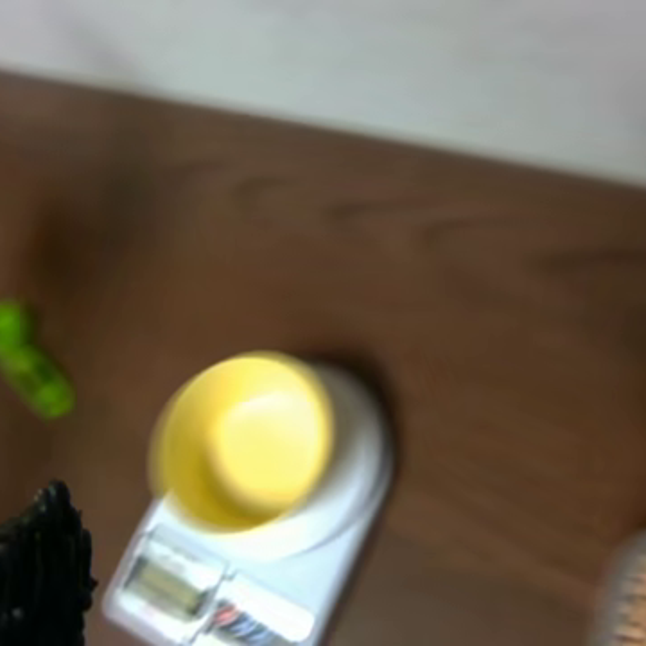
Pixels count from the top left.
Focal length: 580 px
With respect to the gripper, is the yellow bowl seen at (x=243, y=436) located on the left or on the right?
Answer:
Confirmed: left.
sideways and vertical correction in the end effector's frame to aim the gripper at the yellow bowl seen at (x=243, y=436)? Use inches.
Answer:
Move the gripper 3.4 in to the left and 7.3 in down.
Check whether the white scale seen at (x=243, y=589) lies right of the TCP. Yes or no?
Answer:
no
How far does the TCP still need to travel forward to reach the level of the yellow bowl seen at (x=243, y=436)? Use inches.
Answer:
About 11.1 in along the axis.
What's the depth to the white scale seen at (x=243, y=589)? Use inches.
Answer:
It's 15.7 in away.
